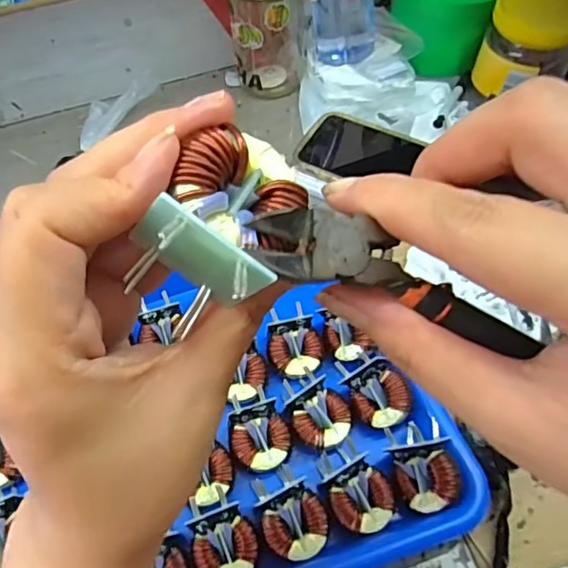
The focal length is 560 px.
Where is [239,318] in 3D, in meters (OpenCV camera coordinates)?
(-0.013, 0.010, 0.161)

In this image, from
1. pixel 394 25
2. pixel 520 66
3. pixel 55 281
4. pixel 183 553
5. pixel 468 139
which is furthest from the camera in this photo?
pixel 394 25

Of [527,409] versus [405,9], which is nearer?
[527,409]

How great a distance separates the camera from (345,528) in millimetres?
358

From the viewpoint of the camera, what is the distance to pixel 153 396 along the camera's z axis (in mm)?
154

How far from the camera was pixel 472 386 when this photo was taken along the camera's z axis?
0.491 feet

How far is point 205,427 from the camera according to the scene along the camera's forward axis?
16.7cm

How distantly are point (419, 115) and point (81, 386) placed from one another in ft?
1.664

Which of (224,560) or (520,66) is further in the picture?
(520,66)

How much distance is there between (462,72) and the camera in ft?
2.029

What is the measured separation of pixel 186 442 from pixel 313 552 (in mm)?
221

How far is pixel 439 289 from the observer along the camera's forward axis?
154 millimetres

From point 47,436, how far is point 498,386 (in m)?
0.112

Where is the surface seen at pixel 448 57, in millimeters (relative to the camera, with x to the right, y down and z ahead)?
(177, -248, 616)

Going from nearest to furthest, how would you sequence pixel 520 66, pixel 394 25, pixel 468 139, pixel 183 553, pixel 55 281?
pixel 55 281
pixel 468 139
pixel 183 553
pixel 520 66
pixel 394 25

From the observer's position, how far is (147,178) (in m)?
0.131

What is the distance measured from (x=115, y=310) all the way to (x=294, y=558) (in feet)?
0.801

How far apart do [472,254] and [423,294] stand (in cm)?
2.3

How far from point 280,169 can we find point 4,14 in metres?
0.480

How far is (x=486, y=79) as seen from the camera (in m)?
0.582

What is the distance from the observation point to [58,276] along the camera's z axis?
12.3 cm

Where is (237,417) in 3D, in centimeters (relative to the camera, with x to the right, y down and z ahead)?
(-3.2, 8.8, 38.2)

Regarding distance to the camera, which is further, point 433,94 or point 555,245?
point 433,94
